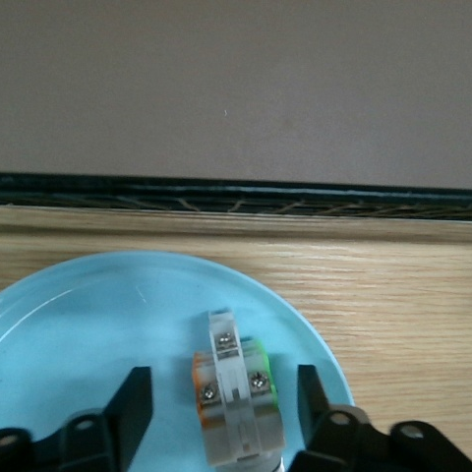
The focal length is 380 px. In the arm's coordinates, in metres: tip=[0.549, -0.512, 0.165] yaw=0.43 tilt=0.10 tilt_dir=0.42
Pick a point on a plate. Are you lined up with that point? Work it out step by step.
Plate: at (59, 345)
Spot straight below the gripper: (225, 384)
Error right in the picture ≈ -0.072 m
Error up in the picture ≈ 0.018 m
Picture right, in the arm's axes = (cos(yaw), sin(yaw)) = (cos(0.43), sin(0.43)) = (0.909, 0.417)
Picture up, in the arm's axes = (-sin(yaw), cos(yaw)) = (-0.417, 0.909)
Move = error right × picture right + error up × picture up = -0.072 × (0.909, 0.417) + 0.018 × (-0.417, 0.909) = (-0.073, -0.014) m
New position = tip + move = (0.549, -0.512) + (-0.073, -0.014) = (0.476, -0.526) m
Length of the move = √((-0.073)² + (-0.014)²) = 0.074 m
Lined up (within 0.02 m)? 0.074 ≥ 0.02, so no
